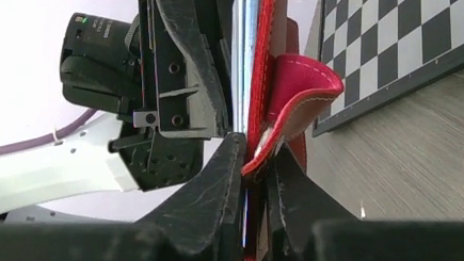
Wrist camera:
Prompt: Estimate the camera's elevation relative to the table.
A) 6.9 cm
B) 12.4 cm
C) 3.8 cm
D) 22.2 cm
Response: D

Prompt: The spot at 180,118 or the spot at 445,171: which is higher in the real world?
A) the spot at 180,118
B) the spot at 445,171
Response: A

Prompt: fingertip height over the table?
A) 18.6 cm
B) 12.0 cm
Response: A

